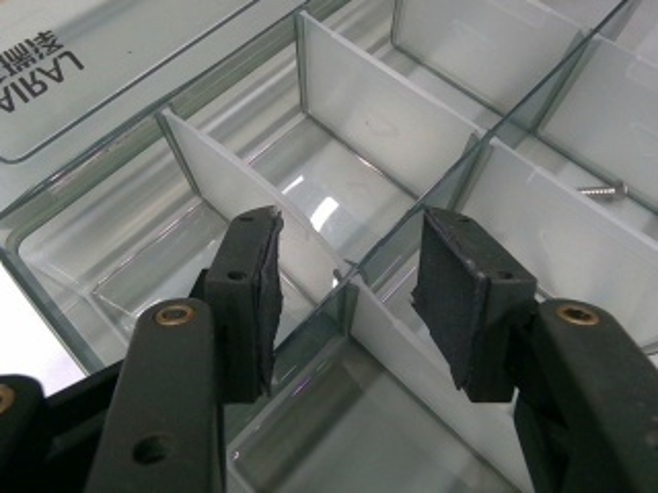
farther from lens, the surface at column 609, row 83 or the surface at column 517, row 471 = the surface at column 609, row 83
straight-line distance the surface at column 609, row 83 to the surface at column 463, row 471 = 4.4 inches
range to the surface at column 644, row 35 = 6.1 inches
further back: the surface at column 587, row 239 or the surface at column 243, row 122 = the surface at column 243, row 122
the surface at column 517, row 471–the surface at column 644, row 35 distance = 5.9 inches
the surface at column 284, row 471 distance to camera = 4.4 inches
